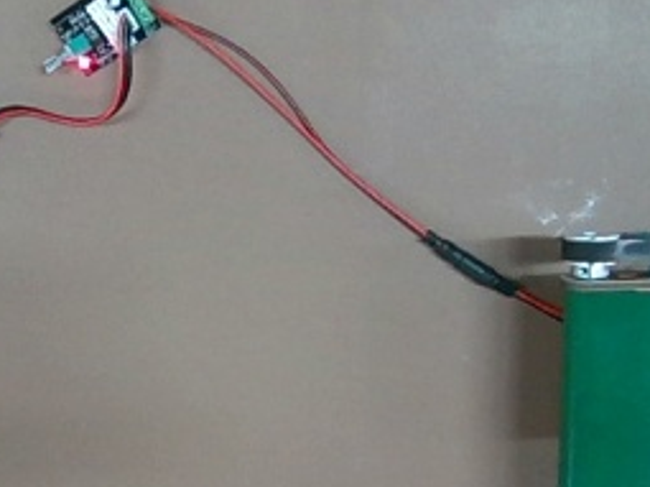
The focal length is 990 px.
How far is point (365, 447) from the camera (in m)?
0.574
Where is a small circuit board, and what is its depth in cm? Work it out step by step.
Position in the image: (93, 21)
Endpoints: (76, 4), (112, 59)
Size in pixels = √((112 − 76)² + (59 − 4)²) = 66 px
Actual size ≈ 3.4 cm
Distance from the camera = focal length × actual size ÷ size in pixels = 990 × 3.4 ÷ 66 = 51.0 cm
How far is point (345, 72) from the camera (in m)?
0.532
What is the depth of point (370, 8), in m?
0.524
